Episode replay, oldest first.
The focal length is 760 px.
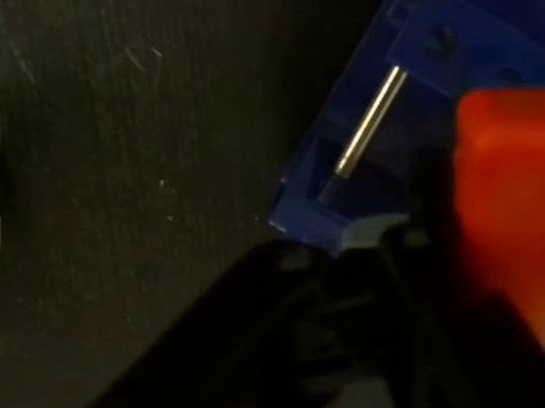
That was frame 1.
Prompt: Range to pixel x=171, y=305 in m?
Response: Approx. 0.31 m

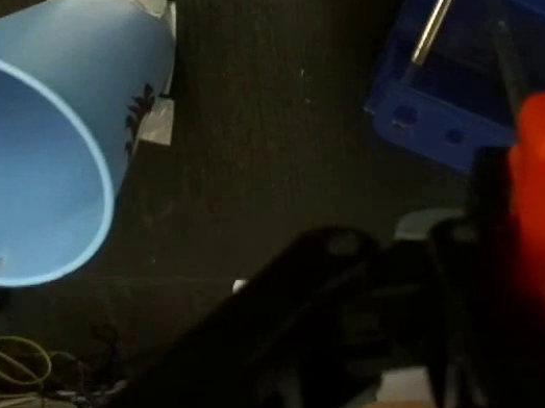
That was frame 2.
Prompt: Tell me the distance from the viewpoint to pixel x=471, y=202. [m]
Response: Approx. 0.14 m

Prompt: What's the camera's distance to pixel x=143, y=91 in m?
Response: Approx. 0.34 m

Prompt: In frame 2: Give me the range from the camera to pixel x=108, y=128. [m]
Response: Approx. 0.28 m

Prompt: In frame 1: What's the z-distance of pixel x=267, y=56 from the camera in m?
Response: Approx. 0.26 m

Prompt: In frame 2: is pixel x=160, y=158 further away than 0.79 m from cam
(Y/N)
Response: N

